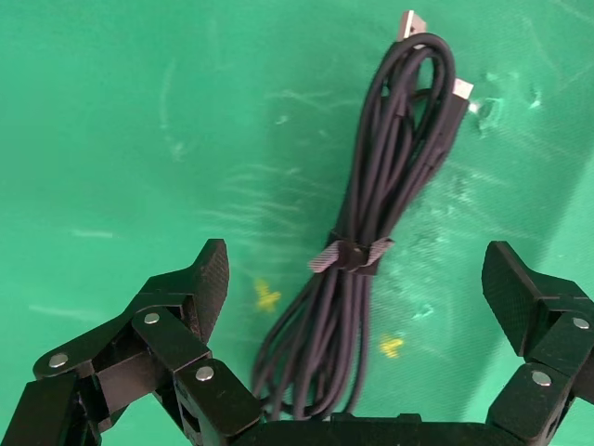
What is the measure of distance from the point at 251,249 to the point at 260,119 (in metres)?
0.058

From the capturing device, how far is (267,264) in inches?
7.33

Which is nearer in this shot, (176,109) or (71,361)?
(71,361)

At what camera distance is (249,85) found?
17.4cm

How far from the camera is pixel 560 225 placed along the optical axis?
0.546ft

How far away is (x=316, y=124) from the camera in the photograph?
0.567ft

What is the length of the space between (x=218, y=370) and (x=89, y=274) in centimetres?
13.6

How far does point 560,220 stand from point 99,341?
0.583 ft

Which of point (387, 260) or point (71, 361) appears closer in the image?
point (71, 361)

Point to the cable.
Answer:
[377,233]

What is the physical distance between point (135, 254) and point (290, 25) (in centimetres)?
12.2

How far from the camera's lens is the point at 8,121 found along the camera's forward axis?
0.189m

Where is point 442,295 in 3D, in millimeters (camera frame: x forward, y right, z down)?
(178, 66, 33)

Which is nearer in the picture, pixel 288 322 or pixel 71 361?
pixel 71 361

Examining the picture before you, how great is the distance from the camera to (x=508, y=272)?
0.421ft

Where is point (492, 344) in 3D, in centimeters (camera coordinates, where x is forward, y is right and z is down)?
(18.0, 9.1, 5.7)

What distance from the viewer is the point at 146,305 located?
116 mm

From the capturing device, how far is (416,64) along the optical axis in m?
0.144
